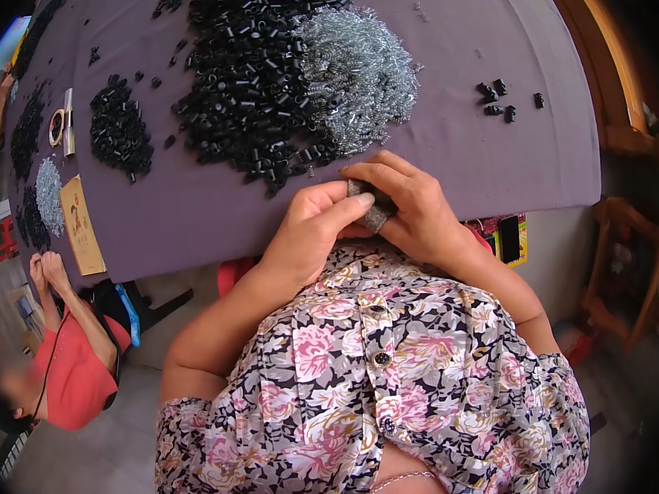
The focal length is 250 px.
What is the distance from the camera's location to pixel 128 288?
668 millimetres

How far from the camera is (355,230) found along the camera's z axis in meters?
0.278

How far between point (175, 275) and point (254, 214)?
100.2cm

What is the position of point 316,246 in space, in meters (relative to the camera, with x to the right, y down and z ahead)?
(-0.010, 0.000, 0.206)

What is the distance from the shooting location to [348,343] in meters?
0.174

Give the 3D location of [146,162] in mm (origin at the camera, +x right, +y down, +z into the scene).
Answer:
(-247, -121, 266)

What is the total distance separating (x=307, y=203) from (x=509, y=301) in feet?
0.827

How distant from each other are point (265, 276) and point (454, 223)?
0.181 meters

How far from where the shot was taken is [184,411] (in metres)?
0.171

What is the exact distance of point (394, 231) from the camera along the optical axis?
8.83 inches

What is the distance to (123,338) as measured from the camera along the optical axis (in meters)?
0.570

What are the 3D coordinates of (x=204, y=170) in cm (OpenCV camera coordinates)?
(-15.5, -9.8, 27.9)

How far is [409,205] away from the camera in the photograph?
199 mm

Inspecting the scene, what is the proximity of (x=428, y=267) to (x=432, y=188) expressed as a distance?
108 millimetres

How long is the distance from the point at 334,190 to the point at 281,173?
6.9 centimetres

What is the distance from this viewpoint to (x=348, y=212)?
0.207 m

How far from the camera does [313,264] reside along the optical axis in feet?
0.696
